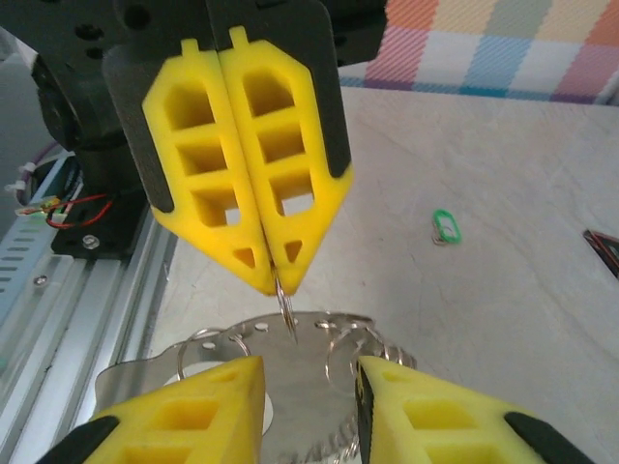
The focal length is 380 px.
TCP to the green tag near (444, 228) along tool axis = 0.294 metres
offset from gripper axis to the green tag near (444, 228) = 0.144 metres to the right; 0.100 metres down
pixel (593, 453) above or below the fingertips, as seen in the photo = below
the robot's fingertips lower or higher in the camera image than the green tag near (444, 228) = lower
